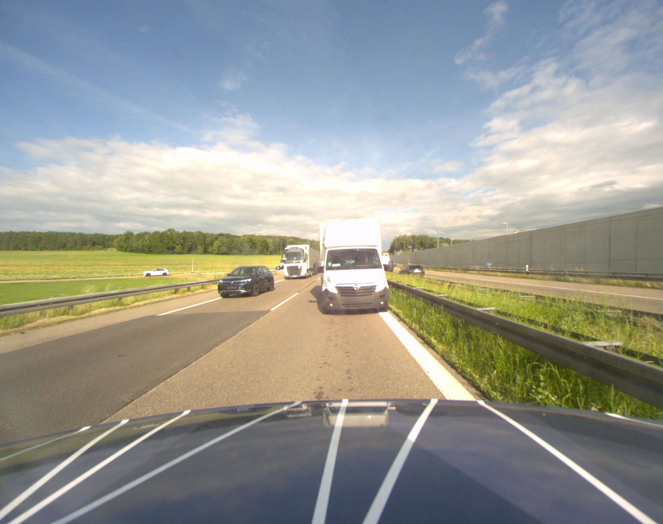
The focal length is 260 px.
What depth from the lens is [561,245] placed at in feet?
93.5

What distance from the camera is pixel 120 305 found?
38.0ft

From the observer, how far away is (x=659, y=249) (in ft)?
63.0

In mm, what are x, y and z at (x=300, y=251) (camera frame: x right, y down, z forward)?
(-3260, -1151, 29212)

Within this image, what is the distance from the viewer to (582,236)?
25.9m

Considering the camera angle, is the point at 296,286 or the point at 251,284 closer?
the point at 251,284

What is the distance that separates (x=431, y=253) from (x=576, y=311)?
71.4 meters

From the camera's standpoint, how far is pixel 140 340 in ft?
21.7

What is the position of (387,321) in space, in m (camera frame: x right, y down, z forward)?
(1.62, 1.69, 7.35)

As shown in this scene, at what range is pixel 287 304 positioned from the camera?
11270 millimetres

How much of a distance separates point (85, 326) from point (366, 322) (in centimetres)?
881

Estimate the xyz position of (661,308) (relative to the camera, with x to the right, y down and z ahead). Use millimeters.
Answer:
(11833, 1659, 8740)

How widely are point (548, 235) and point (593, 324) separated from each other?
34.7 meters

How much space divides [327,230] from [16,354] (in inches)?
314

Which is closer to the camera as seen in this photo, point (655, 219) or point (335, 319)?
point (335, 319)

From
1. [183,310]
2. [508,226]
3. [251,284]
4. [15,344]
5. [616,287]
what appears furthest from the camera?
[508,226]

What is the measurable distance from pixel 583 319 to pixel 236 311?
1001cm

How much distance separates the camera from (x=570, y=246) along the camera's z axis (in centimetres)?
2737

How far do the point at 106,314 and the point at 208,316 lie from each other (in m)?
4.37

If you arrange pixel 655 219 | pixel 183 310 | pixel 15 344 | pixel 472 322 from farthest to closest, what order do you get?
pixel 655 219 > pixel 183 310 > pixel 15 344 > pixel 472 322

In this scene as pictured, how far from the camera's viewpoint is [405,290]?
8.76 metres

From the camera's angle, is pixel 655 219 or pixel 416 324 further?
pixel 655 219

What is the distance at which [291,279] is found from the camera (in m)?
30.6
